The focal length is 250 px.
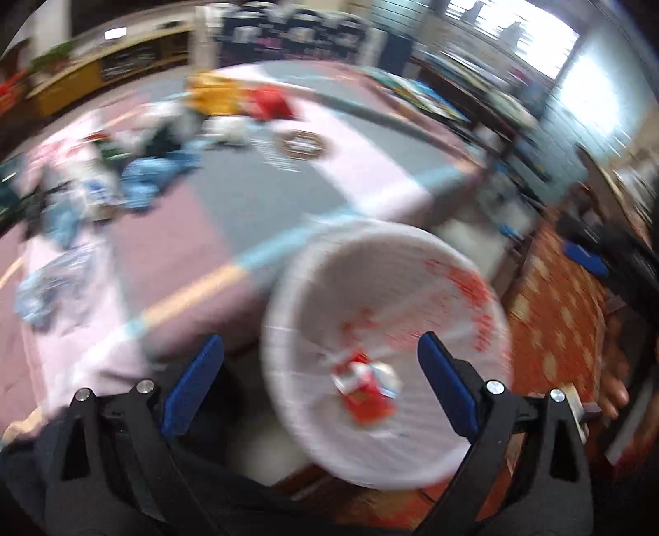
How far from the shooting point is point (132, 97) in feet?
1.104

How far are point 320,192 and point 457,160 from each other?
0.340m

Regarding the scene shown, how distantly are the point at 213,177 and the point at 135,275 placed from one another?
0.146m

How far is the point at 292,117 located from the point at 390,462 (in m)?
0.489

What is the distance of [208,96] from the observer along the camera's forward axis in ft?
0.932

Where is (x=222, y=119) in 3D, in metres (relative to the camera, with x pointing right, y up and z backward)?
(-0.132, 0.198, -0.287)

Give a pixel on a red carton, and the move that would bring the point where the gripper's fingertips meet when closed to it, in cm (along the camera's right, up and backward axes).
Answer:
(366, 398), offset (6.9, -15.7, -19.5)

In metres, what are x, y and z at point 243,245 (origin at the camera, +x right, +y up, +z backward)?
(-0.073, 0.019, -0.237)

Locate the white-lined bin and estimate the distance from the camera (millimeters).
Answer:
(412,264), 308 millimeters

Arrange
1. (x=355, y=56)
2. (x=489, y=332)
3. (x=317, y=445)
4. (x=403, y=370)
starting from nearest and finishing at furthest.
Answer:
(x=317, y=445) < (x=489, y=332) < (x=403, y=370) < (x=355, y=56)

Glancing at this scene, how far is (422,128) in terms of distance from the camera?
0.467 meters

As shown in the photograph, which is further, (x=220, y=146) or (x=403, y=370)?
(x=403, y=370)

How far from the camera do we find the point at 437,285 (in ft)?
1.028

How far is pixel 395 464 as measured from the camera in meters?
0.185

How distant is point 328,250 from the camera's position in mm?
242

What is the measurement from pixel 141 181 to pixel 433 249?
354mm

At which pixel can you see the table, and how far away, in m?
[255,198], 0.269 m

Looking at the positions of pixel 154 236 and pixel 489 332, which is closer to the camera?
pixel 154 236

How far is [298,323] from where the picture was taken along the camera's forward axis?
228mm

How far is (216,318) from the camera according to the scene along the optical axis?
20.2 cm
